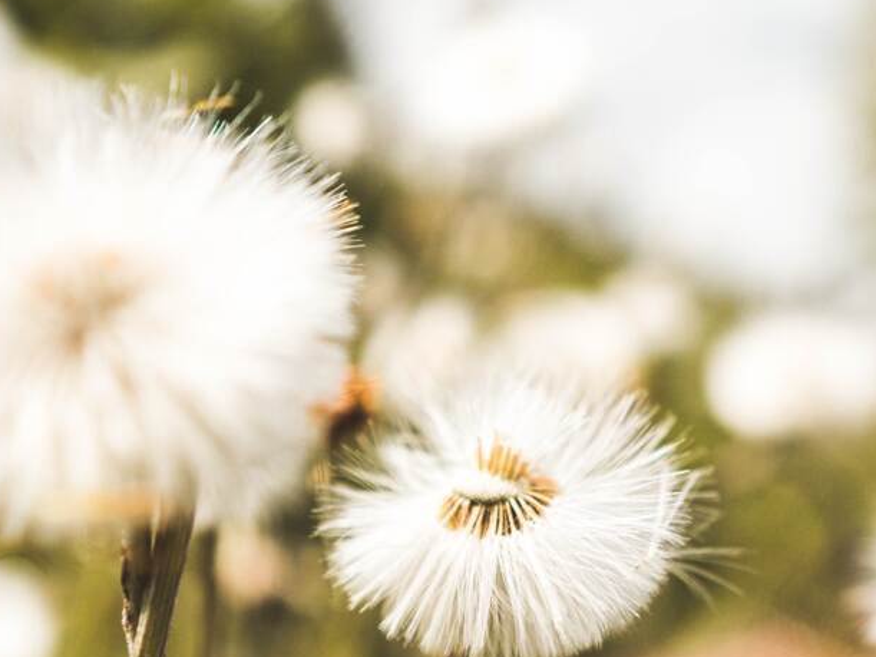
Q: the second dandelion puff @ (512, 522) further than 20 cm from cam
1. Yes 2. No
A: 2. No
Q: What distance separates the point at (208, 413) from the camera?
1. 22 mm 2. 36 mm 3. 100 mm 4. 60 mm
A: 3. 100 mm
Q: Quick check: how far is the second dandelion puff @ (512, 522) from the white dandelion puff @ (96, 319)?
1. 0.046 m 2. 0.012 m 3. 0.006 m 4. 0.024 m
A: 1. 0.046 m
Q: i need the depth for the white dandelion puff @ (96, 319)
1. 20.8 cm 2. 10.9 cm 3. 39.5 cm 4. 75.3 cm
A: 2. 10.9 cm
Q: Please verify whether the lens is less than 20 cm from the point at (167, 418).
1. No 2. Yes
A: 2. Yes
